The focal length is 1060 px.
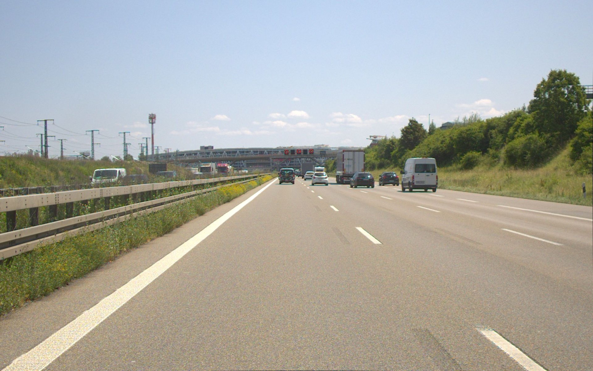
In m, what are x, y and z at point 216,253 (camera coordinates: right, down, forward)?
(-1.44, 1.30, 19.36)

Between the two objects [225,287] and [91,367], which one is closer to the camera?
[91,367]

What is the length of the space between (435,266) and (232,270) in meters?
3.30

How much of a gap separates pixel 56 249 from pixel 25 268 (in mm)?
1071

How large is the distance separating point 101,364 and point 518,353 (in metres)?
3.46

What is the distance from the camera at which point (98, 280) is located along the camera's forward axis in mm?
14493

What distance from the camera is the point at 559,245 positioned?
2132 centimetres

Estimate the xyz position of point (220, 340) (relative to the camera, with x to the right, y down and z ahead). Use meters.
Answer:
(-0.67, 1.41, 9.51)

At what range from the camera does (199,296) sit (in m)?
12.8

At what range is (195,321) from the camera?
10.7 meters

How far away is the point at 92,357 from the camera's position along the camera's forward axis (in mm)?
8613

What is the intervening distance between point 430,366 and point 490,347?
1.04 meters

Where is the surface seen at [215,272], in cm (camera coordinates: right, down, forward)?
(-117, 134, 1573)

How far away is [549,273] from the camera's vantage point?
15.8m

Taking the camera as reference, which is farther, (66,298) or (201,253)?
(201,253)

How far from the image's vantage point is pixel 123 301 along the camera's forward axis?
480 inches

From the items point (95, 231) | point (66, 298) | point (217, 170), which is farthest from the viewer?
point (217, 170)

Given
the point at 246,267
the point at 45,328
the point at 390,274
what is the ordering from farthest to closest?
1. the point at 246,267
2. the point at 390,274
3. the point at 45,328

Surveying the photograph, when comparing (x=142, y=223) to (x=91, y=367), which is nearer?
(x=91, y=367)

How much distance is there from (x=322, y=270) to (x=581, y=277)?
3.78m

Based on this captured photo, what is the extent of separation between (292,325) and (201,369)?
2.48 m

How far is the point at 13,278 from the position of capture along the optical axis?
1217cm

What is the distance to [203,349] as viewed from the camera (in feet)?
29.8
